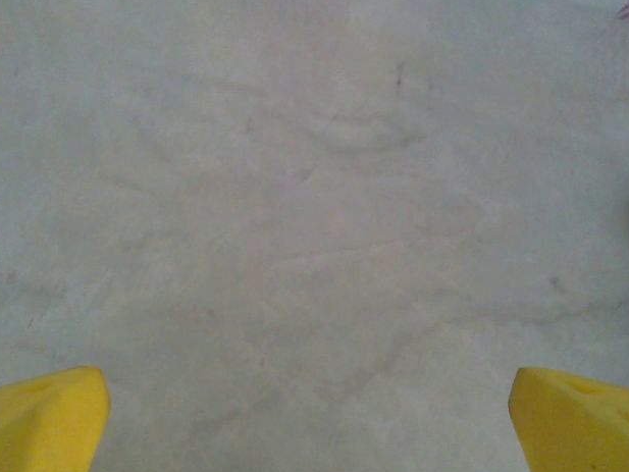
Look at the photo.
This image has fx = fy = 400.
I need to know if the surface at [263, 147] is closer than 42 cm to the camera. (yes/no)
Yes
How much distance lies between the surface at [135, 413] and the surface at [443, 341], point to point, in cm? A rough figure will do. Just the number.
13
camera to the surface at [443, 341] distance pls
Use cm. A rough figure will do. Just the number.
18
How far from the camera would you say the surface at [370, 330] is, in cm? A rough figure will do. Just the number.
17
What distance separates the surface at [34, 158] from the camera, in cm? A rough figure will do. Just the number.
18
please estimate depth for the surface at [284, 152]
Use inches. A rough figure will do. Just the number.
8
